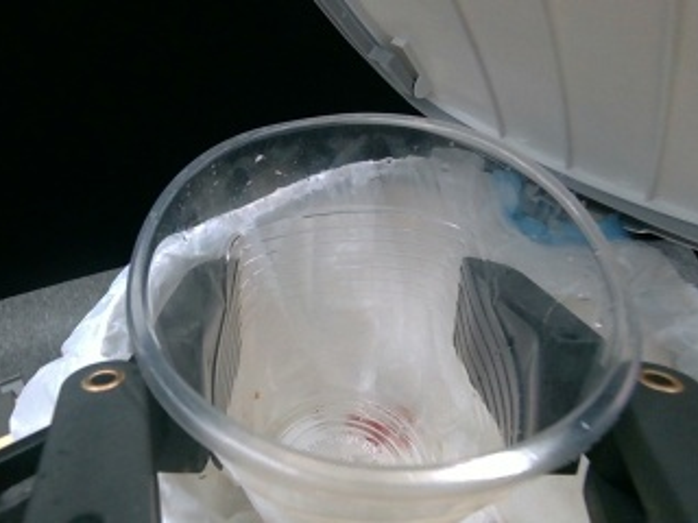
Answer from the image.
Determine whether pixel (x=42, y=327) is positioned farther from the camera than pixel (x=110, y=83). Yes
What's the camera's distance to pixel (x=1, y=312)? ~1284mm
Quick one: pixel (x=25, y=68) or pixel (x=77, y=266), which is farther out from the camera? Pixel (x=77, y=266)
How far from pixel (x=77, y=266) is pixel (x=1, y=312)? ~264mm
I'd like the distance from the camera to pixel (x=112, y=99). ~1034mm
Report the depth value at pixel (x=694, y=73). ~129mm
